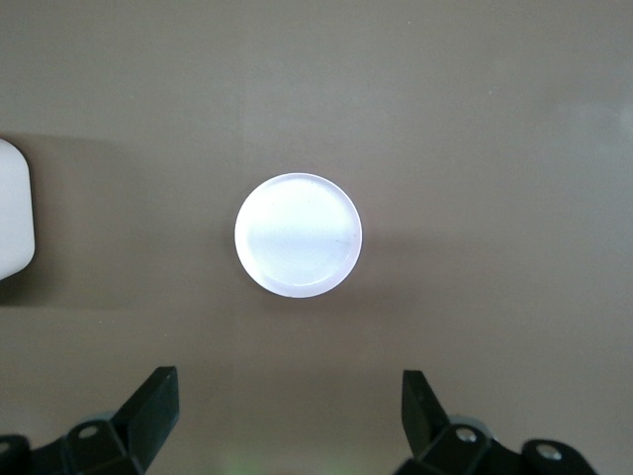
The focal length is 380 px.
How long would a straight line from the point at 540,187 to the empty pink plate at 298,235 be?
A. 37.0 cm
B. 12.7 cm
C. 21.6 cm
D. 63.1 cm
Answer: A
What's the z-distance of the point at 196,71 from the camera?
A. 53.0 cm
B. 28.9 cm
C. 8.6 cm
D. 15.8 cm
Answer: A
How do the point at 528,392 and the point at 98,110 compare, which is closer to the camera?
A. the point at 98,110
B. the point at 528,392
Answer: A
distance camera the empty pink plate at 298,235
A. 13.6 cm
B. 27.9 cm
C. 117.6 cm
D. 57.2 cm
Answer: D
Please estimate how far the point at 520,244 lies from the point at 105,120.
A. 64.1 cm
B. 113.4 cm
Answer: A
